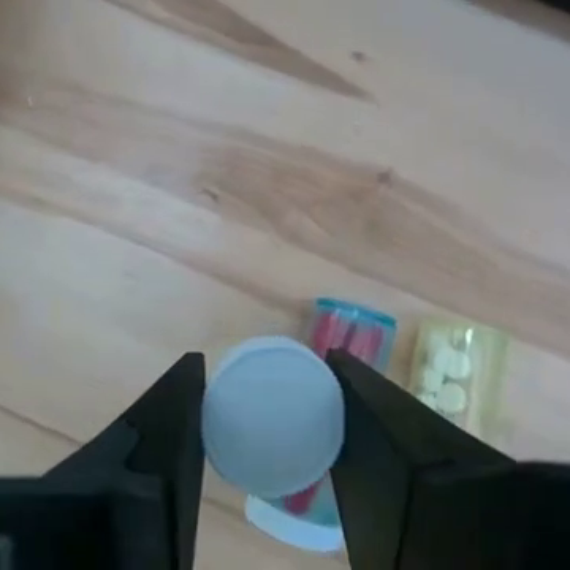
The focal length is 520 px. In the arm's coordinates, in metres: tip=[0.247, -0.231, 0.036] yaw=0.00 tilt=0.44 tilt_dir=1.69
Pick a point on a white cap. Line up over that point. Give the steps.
White cap: at (274, 396)
Where the gripper would land: (259, 373)
Error right in the image ≈ 0.002 m
Error up in the image ≈ -0.002 m
Image right, in the arm's axes = (cos(yaw), sin(yaw)) = (cos(0.00), sin(0.00)) = (1.000, 0.000)
Image up, in the arm's axes = (-sin(yaw), cos(yaw)) = (0.000, 1.000)
Move = error right × image right + error up × image up = 0.002 × (1.000, 0.000) + (-0.002) × (0.000, 1.000) = (0.002, -0.002) m
Target = tip + move = (0.247, -0.231) + (0.002, -0.002) = (0.249, -0.233) m
Distance to move = √(0.002² + (-0.002)²) = 0.003 m
Already lined up (within 0.02 m)? 0.003 < 0.02, so yes
